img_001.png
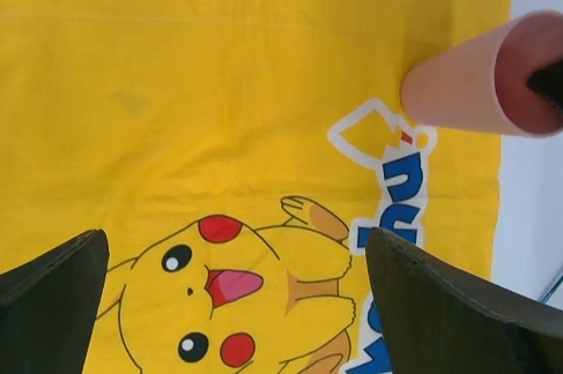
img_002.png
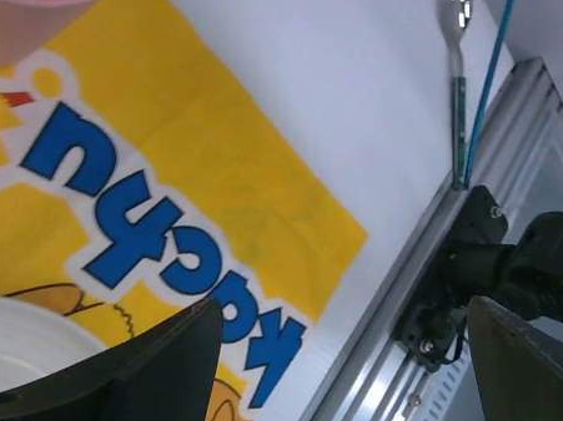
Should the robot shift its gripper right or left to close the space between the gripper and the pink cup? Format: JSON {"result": "left"}
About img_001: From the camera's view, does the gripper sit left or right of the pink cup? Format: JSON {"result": "left"}
